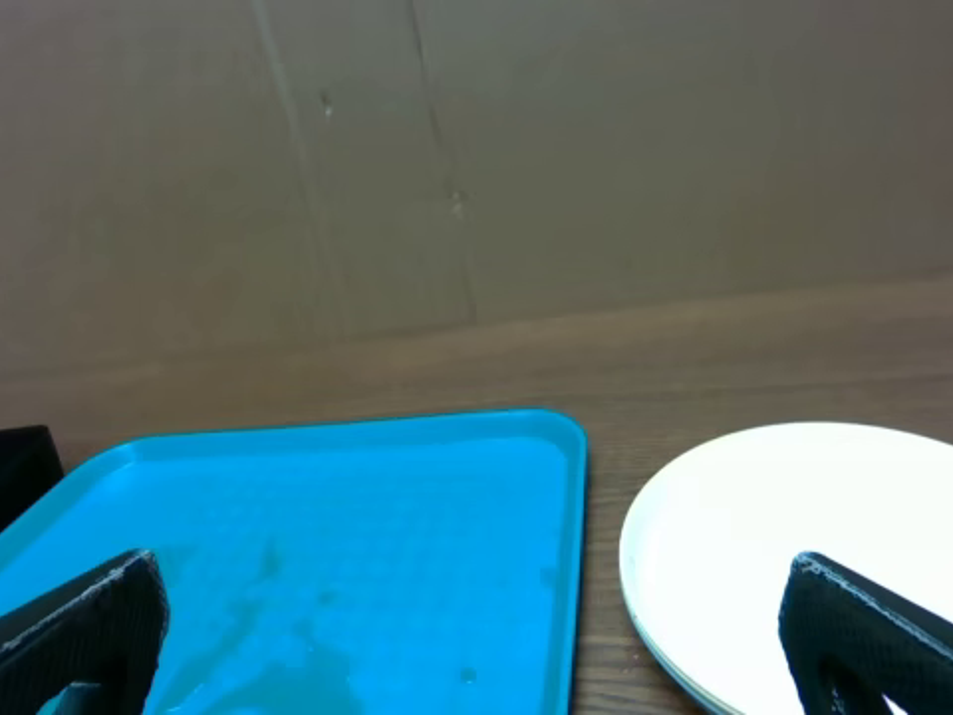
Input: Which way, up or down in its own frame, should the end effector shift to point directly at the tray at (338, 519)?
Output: down
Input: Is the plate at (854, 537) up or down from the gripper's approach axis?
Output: down
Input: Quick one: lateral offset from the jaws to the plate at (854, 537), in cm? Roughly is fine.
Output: right 18
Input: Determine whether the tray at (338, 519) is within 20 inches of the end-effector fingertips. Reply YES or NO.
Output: YES
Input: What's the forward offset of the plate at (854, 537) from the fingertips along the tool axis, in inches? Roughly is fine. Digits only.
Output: 7
